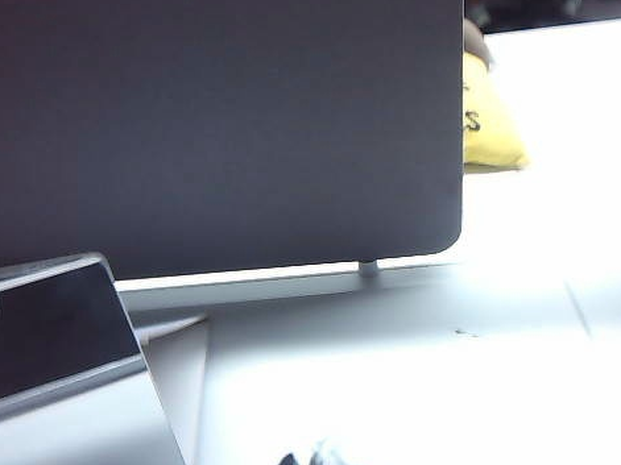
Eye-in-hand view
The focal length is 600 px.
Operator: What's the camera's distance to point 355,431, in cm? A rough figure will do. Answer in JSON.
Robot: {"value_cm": 49}
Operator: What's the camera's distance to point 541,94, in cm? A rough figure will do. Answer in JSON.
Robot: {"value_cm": 97}
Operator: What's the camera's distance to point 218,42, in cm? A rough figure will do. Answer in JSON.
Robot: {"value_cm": 51}
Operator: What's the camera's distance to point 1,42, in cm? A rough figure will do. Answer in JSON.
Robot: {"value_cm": 53}
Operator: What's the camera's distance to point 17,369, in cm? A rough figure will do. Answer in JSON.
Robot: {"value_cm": 36}
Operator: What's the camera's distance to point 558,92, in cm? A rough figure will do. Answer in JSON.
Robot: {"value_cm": 97}
